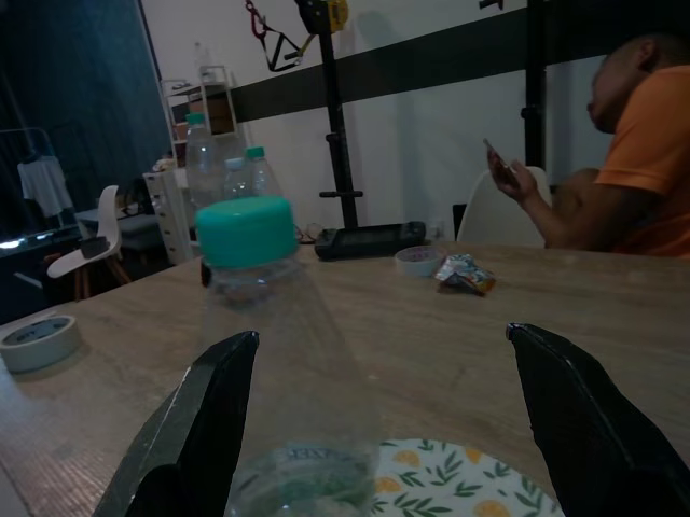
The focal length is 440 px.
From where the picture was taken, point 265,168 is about 25.1 inches away.
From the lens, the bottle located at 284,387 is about 5.3 inches away.
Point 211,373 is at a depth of 3.3 inches.
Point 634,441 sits 2.7 inches from the camera.
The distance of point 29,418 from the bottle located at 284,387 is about 15.0 inches.
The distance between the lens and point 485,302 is 18.5 inches.
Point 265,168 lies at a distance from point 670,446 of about 24.2 inches.
